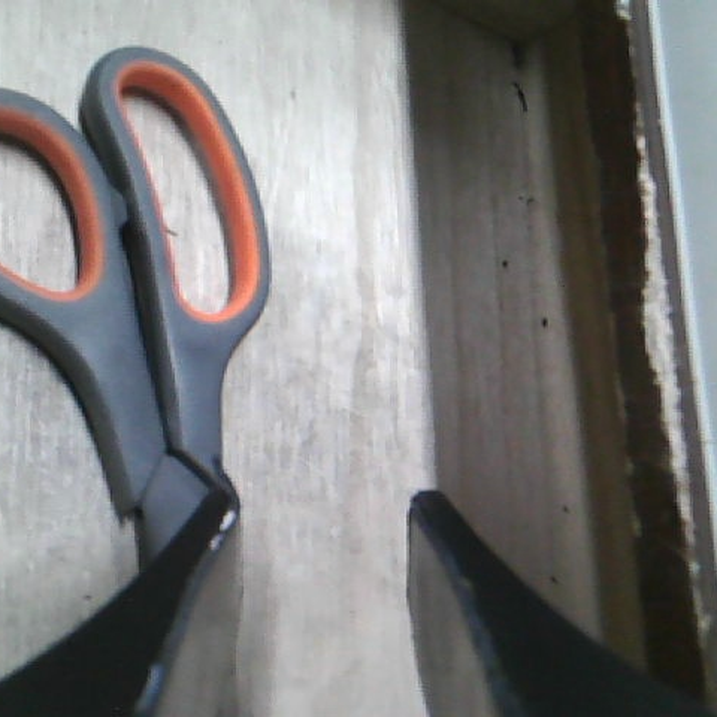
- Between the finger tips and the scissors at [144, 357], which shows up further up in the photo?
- The scissors at [144, 357].
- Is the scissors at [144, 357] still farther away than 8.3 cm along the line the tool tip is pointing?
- No.
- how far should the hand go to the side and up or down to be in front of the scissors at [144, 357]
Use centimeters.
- Left 4.6 cm and up 0.9 cm.
